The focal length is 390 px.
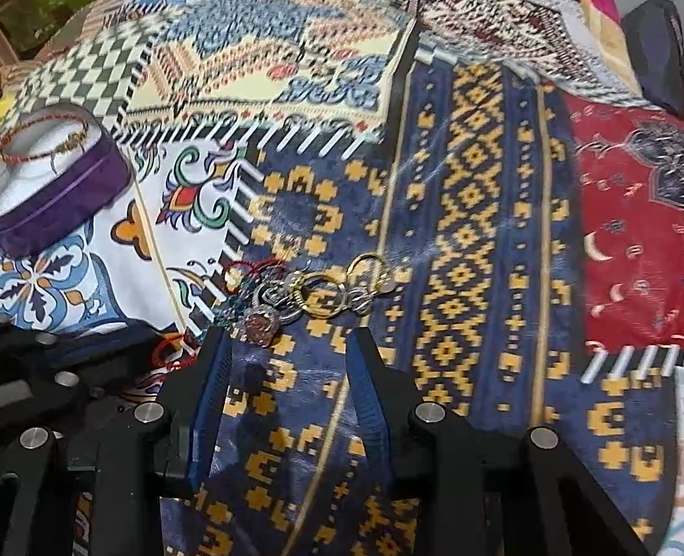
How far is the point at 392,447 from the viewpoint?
0.076 meters

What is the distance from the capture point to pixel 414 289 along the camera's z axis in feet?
0.523

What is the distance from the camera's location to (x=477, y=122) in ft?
0.533

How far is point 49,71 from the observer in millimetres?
272

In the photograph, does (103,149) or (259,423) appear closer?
(259,423)

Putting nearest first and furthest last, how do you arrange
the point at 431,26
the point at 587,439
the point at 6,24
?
the point at 587,439, the point at 431,26, the point at 6,24

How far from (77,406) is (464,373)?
132 mm

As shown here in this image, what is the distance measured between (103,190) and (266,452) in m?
0.157

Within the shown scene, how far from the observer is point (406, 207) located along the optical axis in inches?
6.55

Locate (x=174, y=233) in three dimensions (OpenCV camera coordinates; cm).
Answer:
(-8.1, -2.1, 17.6)

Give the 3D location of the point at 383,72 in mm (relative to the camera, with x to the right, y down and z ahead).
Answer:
(24, -101, 174)

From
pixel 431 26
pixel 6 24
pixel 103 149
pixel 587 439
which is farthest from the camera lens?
pixel 6 24

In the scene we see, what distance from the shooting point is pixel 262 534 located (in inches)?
4.63

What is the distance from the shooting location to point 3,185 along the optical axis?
169mm

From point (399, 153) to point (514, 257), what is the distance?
6.9 cm

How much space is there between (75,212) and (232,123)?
0.323 ft

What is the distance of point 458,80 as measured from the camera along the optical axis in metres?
0.168

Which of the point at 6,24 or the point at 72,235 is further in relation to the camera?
the point at 6,24

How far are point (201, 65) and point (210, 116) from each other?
48mm

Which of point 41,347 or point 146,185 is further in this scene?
point 146,185

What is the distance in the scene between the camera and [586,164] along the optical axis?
6.04 inches

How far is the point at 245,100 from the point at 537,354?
17.6 cm

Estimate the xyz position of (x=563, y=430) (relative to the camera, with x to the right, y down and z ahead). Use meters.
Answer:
(0.070, 0.048, 0.100)
